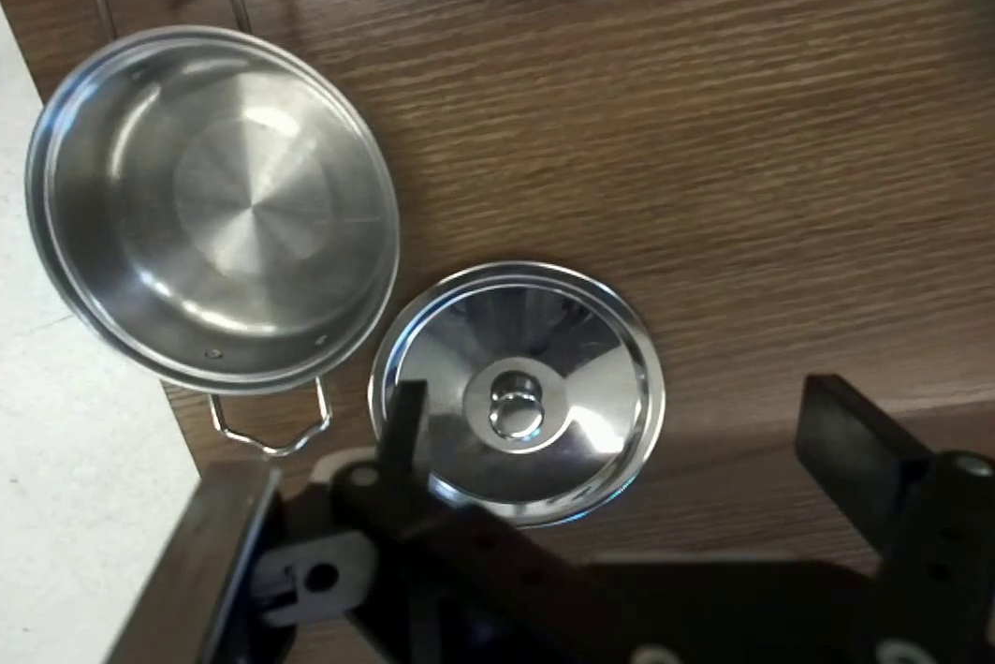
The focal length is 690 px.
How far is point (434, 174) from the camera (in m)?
0.20
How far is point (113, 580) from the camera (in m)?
1.09
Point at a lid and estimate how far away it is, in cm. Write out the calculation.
Pixel: (524, 344)
Edge pixels: (383, 339), (655, 438)
Size in pixels = sqrt((655 - 383)**2 + (438 - 339)**2) = 289 px
Physical size ~ 9.1 cm
Depth = focal length * physical size / size in pixels = 690 * 9.1 / 289 = 21.7 cm
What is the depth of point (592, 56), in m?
0.19
